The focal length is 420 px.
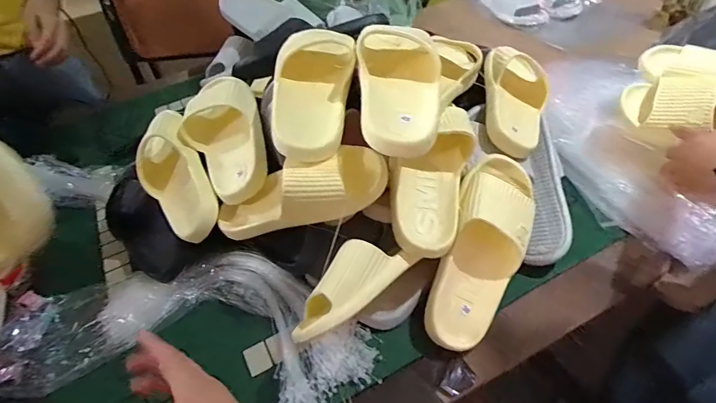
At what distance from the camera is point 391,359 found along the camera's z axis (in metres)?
0.520

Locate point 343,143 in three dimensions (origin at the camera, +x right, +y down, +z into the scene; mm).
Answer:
(-18, -71, 520)

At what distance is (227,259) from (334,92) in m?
0.288

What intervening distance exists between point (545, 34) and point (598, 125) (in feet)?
1.389

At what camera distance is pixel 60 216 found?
28.61 inches

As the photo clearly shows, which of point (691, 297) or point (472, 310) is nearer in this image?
point (472, 310)

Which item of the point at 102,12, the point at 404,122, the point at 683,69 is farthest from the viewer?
the point at 102,12

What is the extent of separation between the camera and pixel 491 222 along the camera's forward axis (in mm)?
518

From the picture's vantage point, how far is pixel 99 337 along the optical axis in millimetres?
570

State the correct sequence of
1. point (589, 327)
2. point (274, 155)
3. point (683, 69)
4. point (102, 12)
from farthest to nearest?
point (102, 12) > point (589, 327) > point (683, 69) > point (274, 155)

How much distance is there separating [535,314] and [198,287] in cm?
46.4

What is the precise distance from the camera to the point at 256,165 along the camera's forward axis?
0.562m

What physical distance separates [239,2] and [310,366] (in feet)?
2.315

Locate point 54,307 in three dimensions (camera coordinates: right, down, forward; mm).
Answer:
(-427, 150, 594)

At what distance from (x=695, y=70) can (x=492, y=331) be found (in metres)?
0.521

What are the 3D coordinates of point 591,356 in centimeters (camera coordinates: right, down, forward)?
(58.6, 39.1, 106.0)

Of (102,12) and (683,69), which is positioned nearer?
(683,69)

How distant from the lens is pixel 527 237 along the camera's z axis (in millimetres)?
530

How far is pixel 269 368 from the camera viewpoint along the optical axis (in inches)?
20.88

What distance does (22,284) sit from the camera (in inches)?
24.97

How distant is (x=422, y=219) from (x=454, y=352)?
16.9 centimetres

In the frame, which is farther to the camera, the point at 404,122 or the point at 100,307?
the point at 100,307

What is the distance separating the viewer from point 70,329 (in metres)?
0.580
